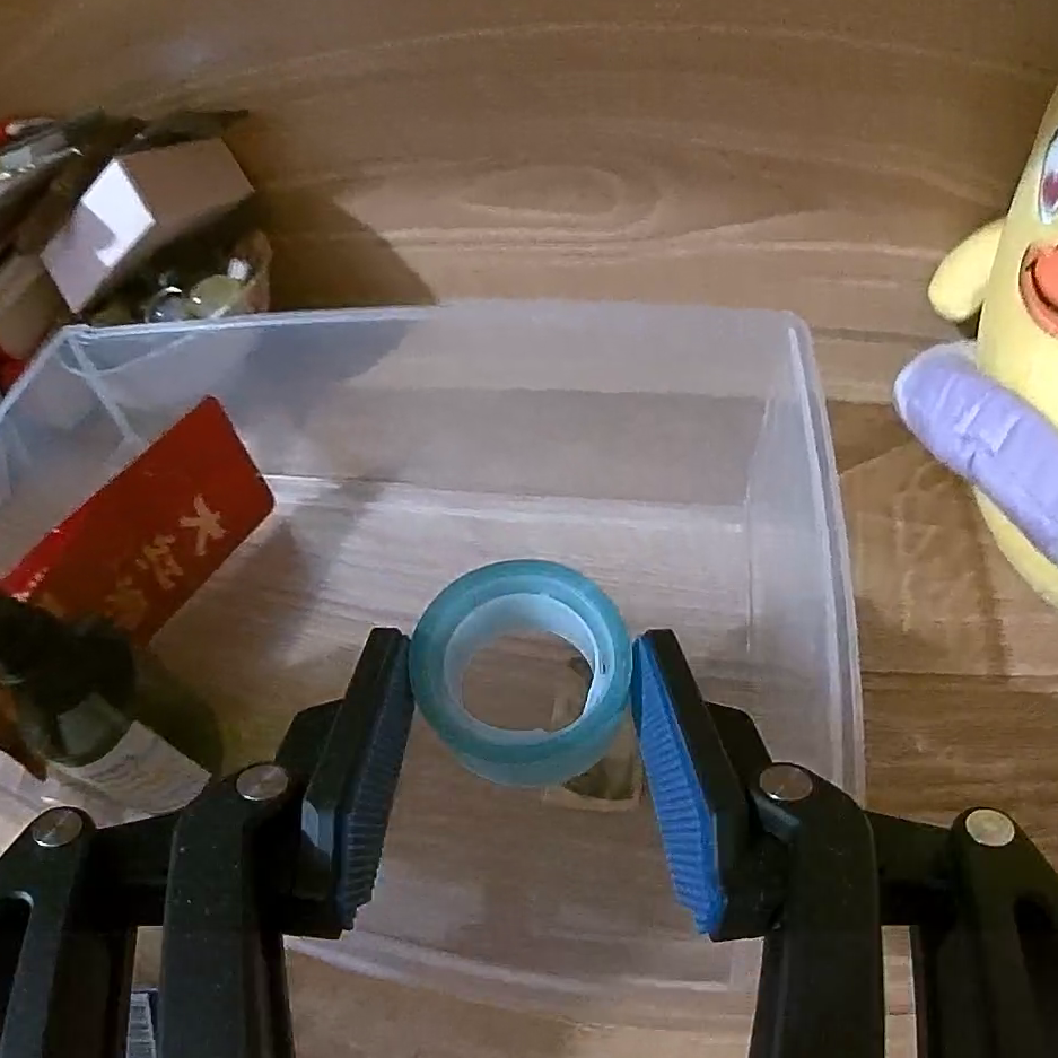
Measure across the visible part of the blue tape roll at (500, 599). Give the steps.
Actual size ~ 4.1 cm
Opposite edges: (520, 560), (520, 785)
Size in pixels = 785 - 560 = 225 px
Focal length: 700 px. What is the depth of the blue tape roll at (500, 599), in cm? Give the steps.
Distance = focal length * actual size / size in pixels = 700 * 4.1 / 225 = 12.8 cm
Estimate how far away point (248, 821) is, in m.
0.070
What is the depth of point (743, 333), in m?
0.177
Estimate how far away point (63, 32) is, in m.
0.235
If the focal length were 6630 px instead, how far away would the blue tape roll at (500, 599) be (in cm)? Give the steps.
Distance = focal length * actual size / size in pixels = 6630 * 4.1 / 225 = 120.8 cm
